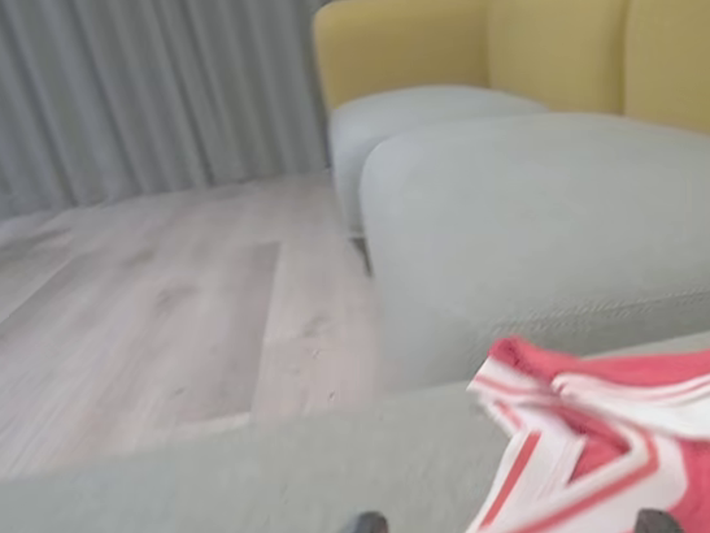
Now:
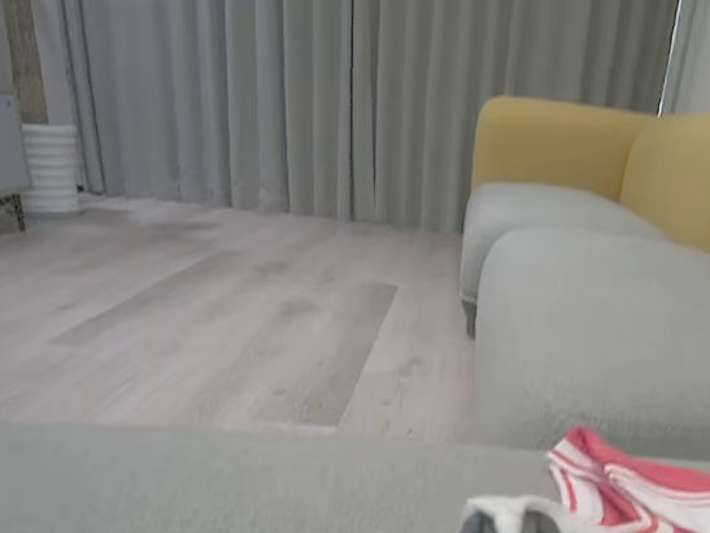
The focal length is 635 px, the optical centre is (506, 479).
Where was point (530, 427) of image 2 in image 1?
[450, 354]
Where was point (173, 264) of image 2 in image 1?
[27, 284]
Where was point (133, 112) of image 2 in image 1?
out of view
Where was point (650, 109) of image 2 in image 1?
out of view
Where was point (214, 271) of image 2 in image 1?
[74, 279]
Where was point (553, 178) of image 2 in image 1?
[413, 81]
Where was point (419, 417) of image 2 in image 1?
[338, 378]
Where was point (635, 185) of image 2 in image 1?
[501, 63]
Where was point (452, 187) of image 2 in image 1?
[309, 121]
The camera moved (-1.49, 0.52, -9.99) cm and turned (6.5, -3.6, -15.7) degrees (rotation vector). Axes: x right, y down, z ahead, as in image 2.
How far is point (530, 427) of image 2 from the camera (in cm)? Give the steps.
Match in image 1: (450, 354)
Lens distortion: small
Corrected for the turn = (450, 354) rotated by (-6.5, 3.6, 15.7) degrees = (516, 422)
Disparity in x = 516 − 530 = -14 px
Pixels from centre = 516 − 506 = 10 px
Depth = (focal length × move right − pixels from centre × move ahead) / disparity = (635 × (-1.49) − 10 × (-9.99)) / (-14) = (-946.15 − (-99.9)) / (-14) = -846.25 / (-14) = 60.4 cm
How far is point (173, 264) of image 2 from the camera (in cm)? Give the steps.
Match in image 1: (27, 284)
Lens distortion: too large to triangulate
Depth by eye ≈ 215.9 cm
